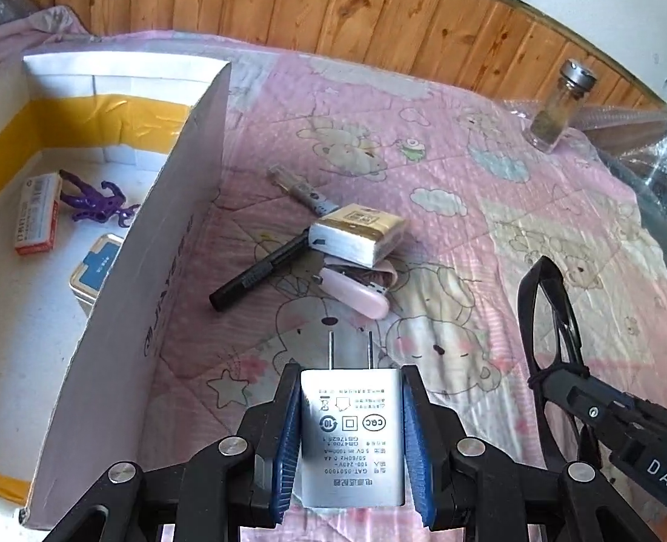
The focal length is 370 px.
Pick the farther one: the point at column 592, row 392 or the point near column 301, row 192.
point near column 301, row 192
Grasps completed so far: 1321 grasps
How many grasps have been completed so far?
1321 grasps
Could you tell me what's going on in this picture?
A black gripper holds a white power adapter over a pink cartoon-patterned quilt with a few small items on it, beside an open white box.
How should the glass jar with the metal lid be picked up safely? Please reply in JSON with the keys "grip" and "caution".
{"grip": "hold it gently but firmly around the glass body", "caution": "keep it upright and avoid squeezing hard, as glass can break"}
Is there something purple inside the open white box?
Yes, there is.
